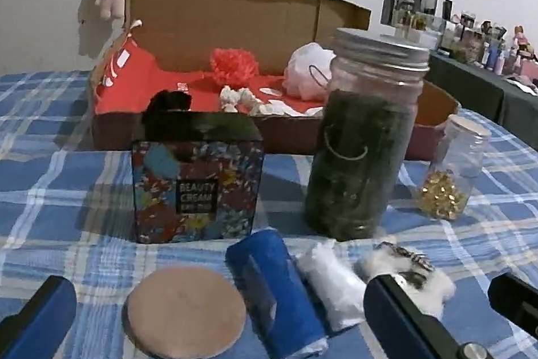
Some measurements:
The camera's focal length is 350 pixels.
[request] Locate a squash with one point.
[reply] not in view
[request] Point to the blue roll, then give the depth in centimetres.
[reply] (277, 302), 15.5 centimeters
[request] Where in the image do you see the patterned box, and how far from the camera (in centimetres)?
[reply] (198, 177), 18.3 centimeters
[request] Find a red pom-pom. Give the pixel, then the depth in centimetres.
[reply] (235, 63), 41.5 centimeters
